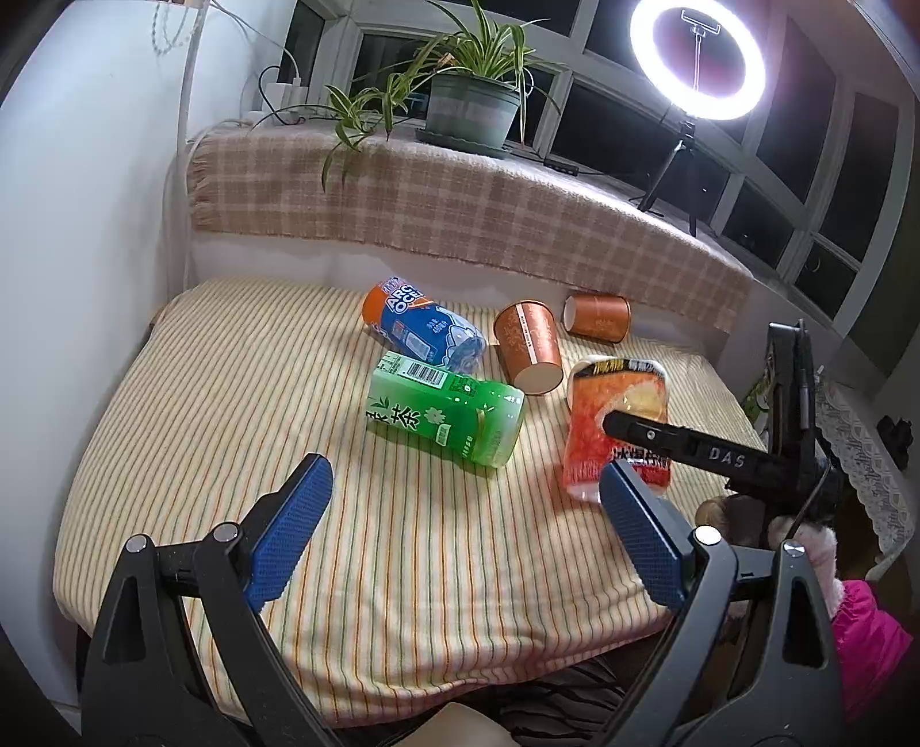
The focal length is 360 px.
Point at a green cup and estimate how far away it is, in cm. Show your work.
Position in the image: (446, 416)
Edge pixels: (368, 389), (519, 432)
Span in the image = √((519 − 368)² + (432 − 389)²) = 157 px
Actual span ≈ 11.8 cm
Distance from the camera = focal length × actual span / span in the image = 360 × 11.8 / 157 = 27.1 cm
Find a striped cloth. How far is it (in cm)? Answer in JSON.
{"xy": [242, 402], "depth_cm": 27.2}
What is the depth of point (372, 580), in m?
0.196
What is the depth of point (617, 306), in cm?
47.3
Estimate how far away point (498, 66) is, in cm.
36.1
